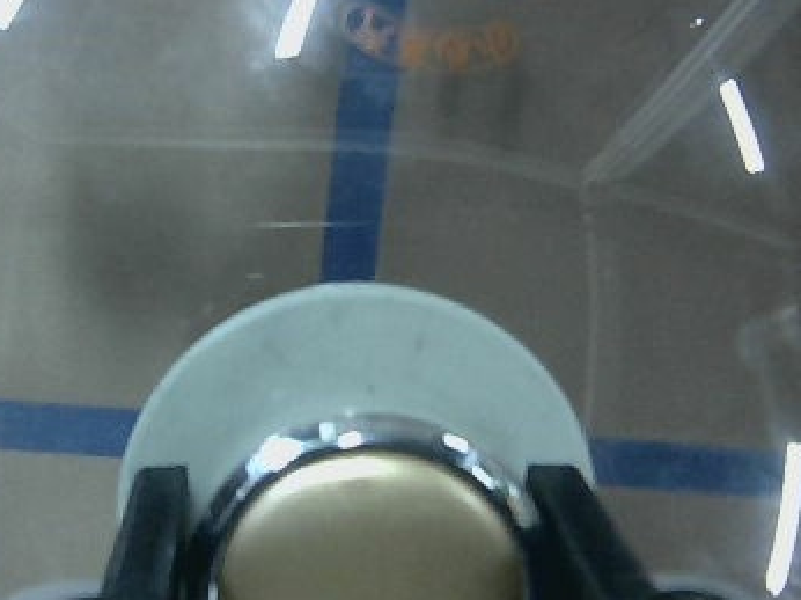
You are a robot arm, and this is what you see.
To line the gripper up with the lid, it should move 0.017 m left and 0.076 m up.
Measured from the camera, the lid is 0.187 m away.
